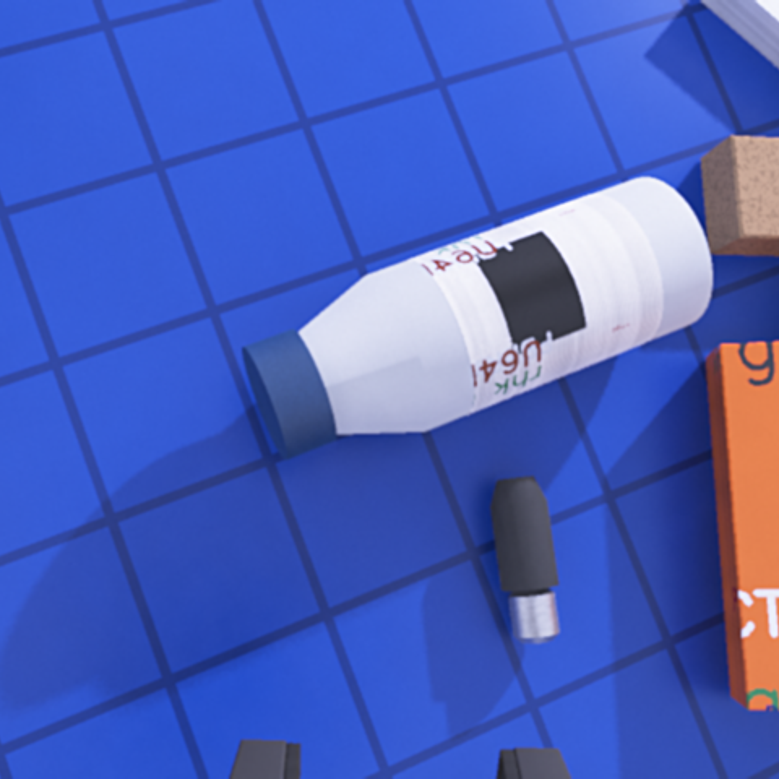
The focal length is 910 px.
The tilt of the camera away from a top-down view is 15 degrees.
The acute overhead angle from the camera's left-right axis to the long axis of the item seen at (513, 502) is 83 degrees.
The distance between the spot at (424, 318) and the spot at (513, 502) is 0.059 meters.
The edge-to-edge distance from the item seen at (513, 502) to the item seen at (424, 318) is 0.021 meters.
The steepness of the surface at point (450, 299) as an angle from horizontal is 15 degrees.
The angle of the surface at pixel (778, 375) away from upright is 70 degrees.
